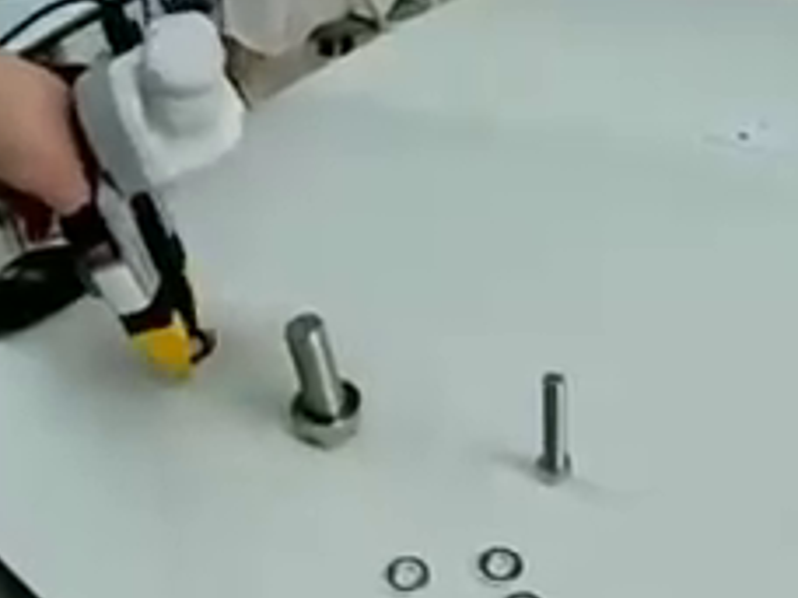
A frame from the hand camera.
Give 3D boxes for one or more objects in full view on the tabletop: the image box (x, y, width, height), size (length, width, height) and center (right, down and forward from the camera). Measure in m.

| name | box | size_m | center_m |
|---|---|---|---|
| silver metal bolt | [287, 311, 73, 137] | [0.033, 0.021, 0.064] | [-0.037, 0.044, 0.355] |

